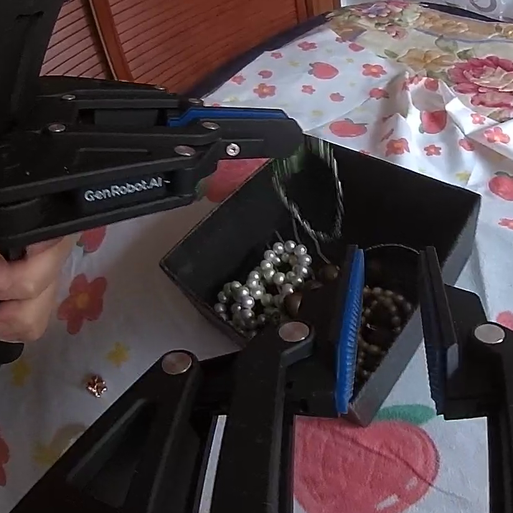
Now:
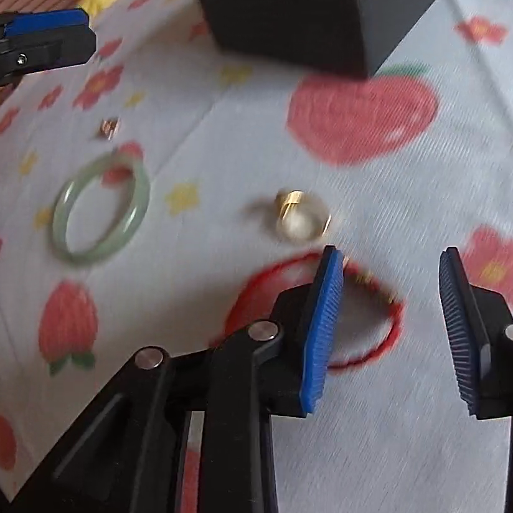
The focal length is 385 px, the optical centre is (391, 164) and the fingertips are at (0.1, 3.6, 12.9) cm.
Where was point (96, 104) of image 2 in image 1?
[80, 333]
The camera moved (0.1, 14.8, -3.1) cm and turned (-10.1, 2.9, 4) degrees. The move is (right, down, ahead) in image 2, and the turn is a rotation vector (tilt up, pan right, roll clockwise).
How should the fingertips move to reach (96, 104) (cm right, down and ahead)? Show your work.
Match in image 1: (80, 333)
Lens distortion: too large to triangulate
Depth by eye ≈ 22.7 cm
Right of the camera ≈ -22.4 cm
Down from the camera ≈ -4.5 cm
From the fingertips = (right, down, depth) − fingertips = (-22.4, -4.5, 22.7) − (0.1, 3.6, 12.9) = (-22.5, -8.1, 9.8) cm
Between the fingers? no
